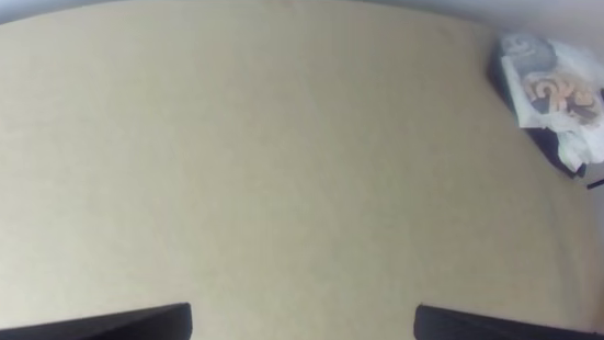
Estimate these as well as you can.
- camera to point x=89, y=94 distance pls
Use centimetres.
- about 30.8 centimeters
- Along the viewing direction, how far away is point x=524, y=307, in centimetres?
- about 43.6 centimeters
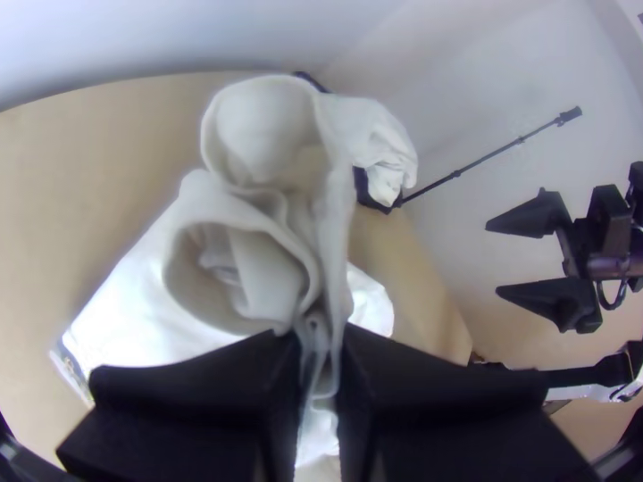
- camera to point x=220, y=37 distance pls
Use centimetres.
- about 46.9 centimeters
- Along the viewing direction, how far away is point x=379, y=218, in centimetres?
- about 57.4 centimeters
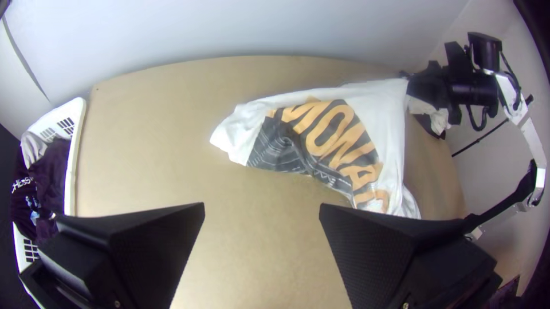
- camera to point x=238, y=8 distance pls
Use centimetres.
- about 43.9 centimeters
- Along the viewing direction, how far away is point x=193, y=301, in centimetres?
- about 25.8 centimeters
